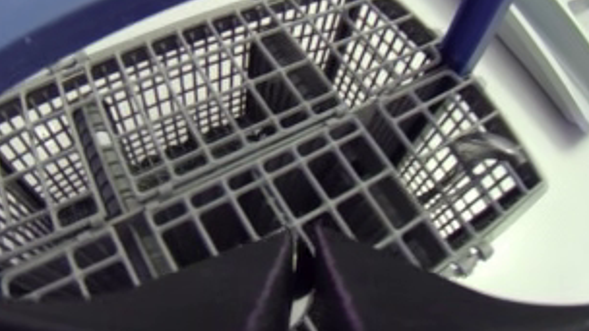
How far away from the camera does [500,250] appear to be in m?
0.285

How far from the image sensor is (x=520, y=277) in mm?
278

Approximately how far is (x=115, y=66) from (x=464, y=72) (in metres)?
0.155

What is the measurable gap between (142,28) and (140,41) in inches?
7.08

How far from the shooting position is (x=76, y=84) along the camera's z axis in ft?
0.531

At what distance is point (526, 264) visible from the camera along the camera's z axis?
0.927 ft

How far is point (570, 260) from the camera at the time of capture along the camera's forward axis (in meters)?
0.289

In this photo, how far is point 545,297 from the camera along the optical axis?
272 mm

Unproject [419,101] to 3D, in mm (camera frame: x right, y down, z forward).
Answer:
(55, -28, 186)

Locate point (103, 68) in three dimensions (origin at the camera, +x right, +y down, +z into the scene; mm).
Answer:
(-79, -39, 166)

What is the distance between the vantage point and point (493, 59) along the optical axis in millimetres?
370

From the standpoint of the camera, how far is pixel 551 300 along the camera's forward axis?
27.1cm

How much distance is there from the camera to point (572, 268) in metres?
0.285

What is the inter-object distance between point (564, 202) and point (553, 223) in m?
0.026

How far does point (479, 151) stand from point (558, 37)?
0.297 m

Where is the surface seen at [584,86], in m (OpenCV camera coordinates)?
(0.295, -0.074, 0.371)
